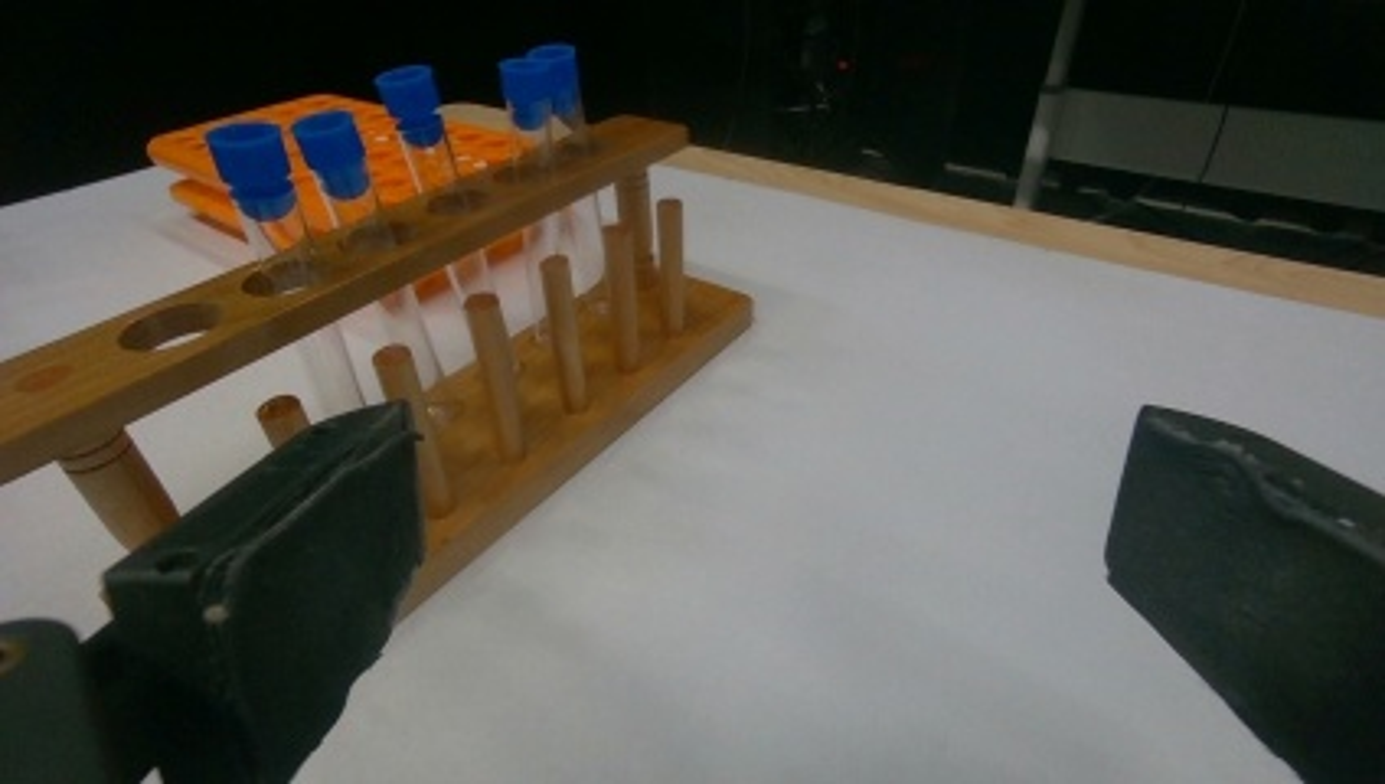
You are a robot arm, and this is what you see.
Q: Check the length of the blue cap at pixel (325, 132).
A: Roughly 22 millimetres
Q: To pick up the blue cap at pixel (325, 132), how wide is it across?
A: Roughly 15 millimetres
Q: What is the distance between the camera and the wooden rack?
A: Roughly 252 millimetres
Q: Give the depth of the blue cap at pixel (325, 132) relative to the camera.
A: Roughly 178 millimetres
